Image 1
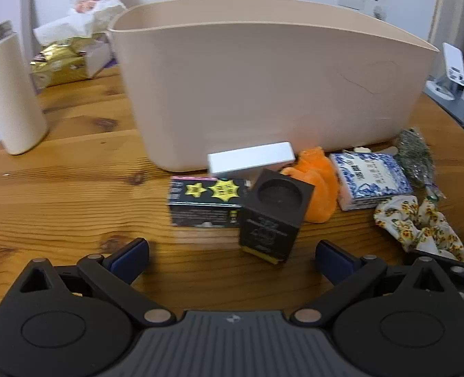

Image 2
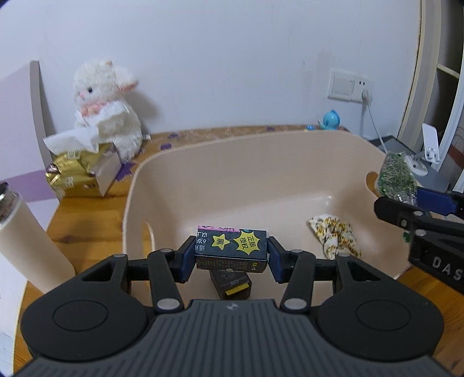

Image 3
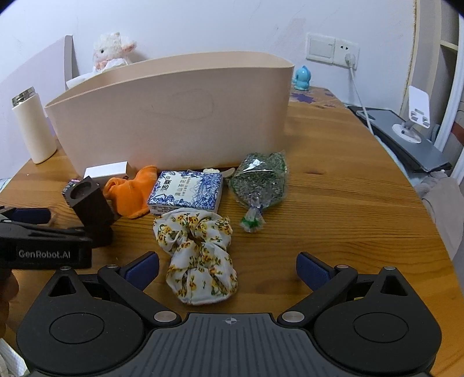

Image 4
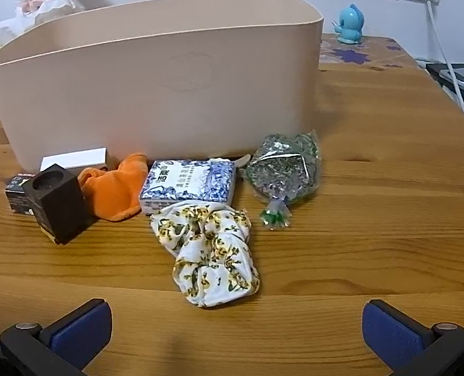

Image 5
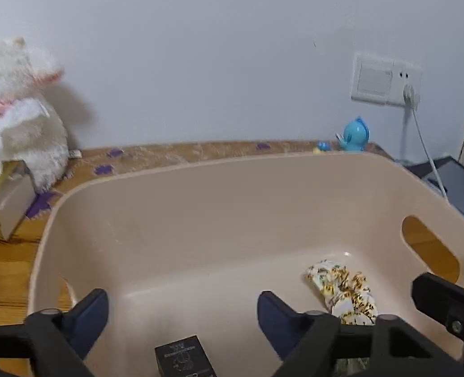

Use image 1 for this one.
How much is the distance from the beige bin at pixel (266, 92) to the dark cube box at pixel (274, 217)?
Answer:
0.080 m
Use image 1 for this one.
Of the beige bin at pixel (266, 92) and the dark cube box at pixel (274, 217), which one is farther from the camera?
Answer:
The beige bin
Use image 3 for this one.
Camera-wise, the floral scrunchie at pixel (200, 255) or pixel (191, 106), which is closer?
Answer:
The floral scrunchie at pixel (200, 255)
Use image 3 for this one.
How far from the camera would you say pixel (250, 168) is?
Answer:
0.210 m
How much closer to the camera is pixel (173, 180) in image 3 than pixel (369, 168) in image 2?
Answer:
0.055 m
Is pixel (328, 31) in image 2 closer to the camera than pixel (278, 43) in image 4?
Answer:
No
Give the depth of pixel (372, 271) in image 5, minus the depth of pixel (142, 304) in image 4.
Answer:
0.100 m
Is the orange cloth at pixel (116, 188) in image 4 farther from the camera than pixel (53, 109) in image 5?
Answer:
No
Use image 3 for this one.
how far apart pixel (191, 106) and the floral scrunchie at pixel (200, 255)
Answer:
0.131 m
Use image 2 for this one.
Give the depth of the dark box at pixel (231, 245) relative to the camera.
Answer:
0.137 m
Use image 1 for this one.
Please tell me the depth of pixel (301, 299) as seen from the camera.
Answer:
0.140 m
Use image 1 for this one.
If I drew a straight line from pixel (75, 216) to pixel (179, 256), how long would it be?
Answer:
0.097 m
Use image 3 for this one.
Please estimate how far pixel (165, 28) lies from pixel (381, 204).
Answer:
0.708 m
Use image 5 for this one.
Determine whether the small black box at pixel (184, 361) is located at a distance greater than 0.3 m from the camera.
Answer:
No
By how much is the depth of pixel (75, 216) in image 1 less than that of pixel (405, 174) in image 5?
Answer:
0.106 m
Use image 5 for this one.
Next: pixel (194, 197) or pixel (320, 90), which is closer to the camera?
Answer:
Pixel (194, 197)
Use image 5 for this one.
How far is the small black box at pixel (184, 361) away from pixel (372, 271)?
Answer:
0.218 m
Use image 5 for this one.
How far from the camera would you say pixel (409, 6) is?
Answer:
0.519 m
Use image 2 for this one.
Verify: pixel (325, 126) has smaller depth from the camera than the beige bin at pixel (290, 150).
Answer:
No
